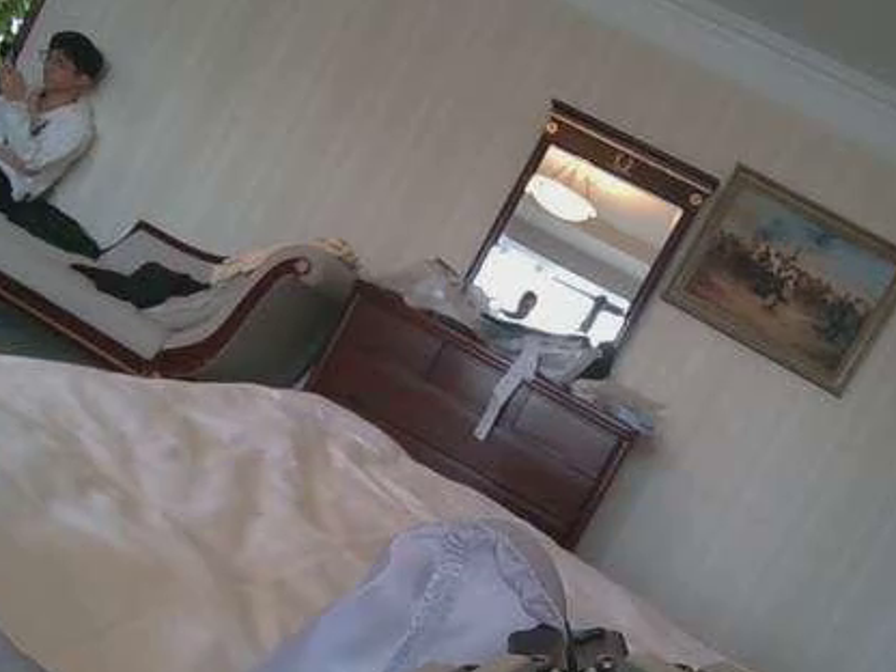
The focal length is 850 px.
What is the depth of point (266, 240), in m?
3.68
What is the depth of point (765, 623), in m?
3.37
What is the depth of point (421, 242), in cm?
358.0
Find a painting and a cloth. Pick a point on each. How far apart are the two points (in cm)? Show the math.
Painting: at (778, 272), depth ≈ 334.7 cm
Cloth: at (46, 141), depth ≈ 361.3 cm
Difference across the image ≈ 313.9 cm
Depth difference = 361.3 - 334.7 = 26.6 cm
Straight-line distance = sqrt(difference across the image^2 + depth difference^2) = sqrt(313.9^2 + 26.6^2) = 315.0 cm
